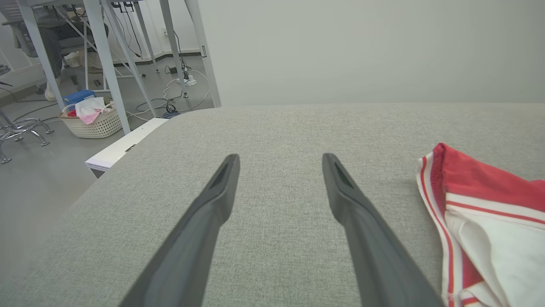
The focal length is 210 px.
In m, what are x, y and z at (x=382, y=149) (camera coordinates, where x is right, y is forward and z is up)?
(0.157, 0.296, -0.005)

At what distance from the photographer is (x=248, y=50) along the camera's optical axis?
2.150ft

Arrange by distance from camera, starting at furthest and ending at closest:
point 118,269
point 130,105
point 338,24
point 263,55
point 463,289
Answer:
1. point 130,105
2. point 263,55
3. point 338,24
4. point 118,269
5. point 463,289

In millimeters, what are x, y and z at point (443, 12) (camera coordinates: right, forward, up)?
(445, 523, 347)

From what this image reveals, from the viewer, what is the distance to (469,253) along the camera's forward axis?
15.9 centimetres

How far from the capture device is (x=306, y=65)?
654mm

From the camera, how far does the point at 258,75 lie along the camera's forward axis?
69.7cm

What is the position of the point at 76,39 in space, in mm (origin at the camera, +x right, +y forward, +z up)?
(-1956, 1968, 1050)

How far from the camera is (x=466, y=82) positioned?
61.1 centimetres

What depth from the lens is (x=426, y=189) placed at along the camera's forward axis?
0.219 meters

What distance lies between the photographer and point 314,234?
8.15 inches

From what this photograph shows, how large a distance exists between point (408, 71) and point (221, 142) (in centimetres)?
60.1

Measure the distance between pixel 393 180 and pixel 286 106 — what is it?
27.8cm

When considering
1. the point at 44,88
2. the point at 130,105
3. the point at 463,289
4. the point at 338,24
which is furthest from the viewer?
the point at 44,88

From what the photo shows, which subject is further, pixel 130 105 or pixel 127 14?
pixel 127 14

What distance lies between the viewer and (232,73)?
0.706 meters

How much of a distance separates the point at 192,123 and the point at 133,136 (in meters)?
0.546

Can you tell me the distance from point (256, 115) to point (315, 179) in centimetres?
22.1

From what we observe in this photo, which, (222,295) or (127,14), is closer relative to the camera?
(222,295)

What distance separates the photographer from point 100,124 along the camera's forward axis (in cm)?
114.4

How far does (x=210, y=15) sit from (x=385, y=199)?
66.6cm

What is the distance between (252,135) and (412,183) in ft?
0.790

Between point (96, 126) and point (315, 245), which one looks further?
point (96, 126)
